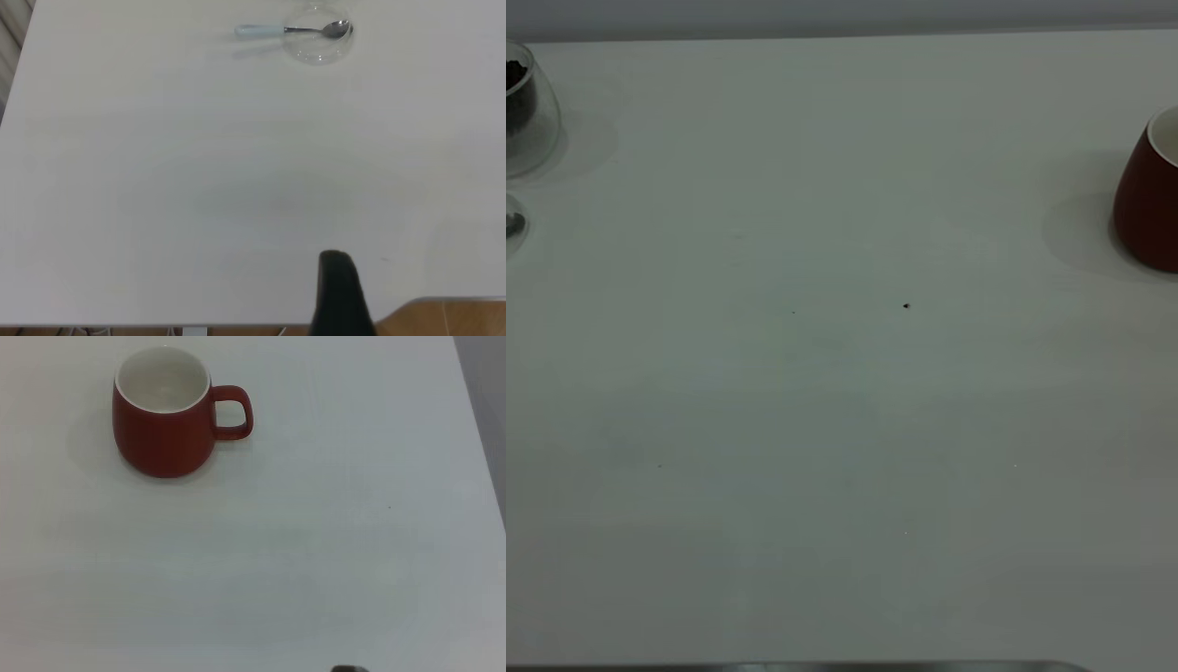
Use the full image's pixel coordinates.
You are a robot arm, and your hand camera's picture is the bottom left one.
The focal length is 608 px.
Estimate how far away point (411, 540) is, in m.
0.54
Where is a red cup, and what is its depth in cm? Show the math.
Location: (164, 415)
Edge pixels: (137, 353), (207, 459)
Span in pixels = sqrt((207 - 137)^2 + (459 - 353)^2) = 127 px
True span: about 10.9 cm
Depth = focal length * true span / span in pixels = 608 * 10.9 / 127 = 52.2 cm
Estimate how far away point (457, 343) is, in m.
0.70
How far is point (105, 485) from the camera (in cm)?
54.1
